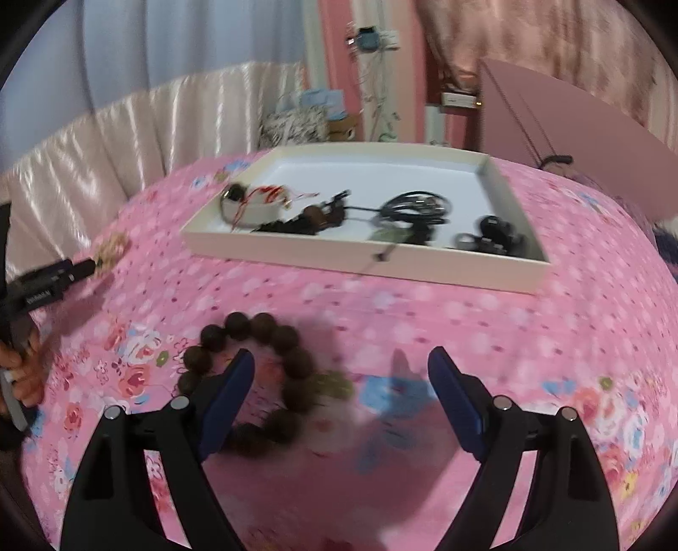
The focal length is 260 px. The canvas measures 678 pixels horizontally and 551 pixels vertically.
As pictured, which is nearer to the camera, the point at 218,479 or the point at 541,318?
the point at 218,479

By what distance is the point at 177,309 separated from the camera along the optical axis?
7.58 inches

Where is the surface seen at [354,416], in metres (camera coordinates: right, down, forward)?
(0.008, 0.073, 0.124)

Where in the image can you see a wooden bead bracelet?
(254, 373)

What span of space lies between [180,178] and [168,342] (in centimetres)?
41.9

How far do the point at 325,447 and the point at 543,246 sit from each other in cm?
20.6

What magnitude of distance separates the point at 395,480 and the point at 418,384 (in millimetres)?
56

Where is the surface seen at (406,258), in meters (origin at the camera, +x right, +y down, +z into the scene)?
(0.046, -0.013, 0.178)

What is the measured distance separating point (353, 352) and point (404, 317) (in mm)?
42

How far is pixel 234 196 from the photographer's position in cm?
26.4

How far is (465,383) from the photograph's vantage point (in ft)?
0.263

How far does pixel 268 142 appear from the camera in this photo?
0.787 meters

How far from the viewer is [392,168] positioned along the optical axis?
0.343 meters

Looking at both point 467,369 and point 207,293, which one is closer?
point 467,369

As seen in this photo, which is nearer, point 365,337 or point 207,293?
point 365,337

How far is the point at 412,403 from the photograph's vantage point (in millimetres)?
126

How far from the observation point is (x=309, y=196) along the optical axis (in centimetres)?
30.2

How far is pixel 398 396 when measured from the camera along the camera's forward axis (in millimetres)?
130
